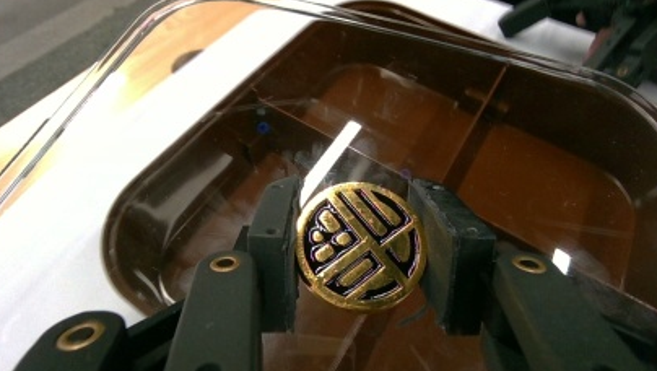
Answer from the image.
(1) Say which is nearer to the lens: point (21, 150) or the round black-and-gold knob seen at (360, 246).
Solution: the round black-and-gold knob seen at (360, 246)
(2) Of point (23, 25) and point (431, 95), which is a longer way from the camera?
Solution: point (23, 25)
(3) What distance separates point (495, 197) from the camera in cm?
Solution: approximately 24.8 centimeters
